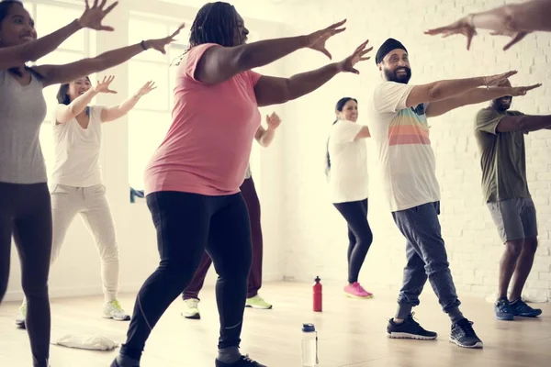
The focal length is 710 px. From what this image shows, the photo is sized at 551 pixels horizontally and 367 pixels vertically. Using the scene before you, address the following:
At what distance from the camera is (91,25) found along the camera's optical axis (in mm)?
2455

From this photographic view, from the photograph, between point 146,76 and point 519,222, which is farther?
point 146,76

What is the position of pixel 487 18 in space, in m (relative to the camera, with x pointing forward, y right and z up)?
(2.26, 0.68, 0.53)

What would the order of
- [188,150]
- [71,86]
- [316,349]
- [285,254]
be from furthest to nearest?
[285,254]
[71,86]
[316,349]
[188,150]

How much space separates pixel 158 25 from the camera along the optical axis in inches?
286

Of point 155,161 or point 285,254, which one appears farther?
point 285,254

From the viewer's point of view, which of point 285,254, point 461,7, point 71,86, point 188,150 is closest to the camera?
point 188,150

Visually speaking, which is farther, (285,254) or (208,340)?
(285,254)

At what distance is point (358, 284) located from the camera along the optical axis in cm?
601

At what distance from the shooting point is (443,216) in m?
6.31

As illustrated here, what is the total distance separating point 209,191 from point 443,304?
1601mm

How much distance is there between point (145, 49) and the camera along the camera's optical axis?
273cm

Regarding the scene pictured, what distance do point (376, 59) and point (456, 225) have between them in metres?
2.78

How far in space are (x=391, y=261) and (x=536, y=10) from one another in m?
4.84

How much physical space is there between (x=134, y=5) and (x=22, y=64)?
14.6ft

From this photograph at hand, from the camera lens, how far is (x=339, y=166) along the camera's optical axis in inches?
240

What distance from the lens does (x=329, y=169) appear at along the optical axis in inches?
250

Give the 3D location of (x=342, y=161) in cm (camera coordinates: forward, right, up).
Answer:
(609, 58, 19)

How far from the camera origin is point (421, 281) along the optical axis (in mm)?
3818

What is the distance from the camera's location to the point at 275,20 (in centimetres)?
808

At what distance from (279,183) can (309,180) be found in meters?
0.40

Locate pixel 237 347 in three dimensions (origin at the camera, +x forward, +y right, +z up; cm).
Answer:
(283, -15, -66)

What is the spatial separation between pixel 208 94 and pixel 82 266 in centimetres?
428
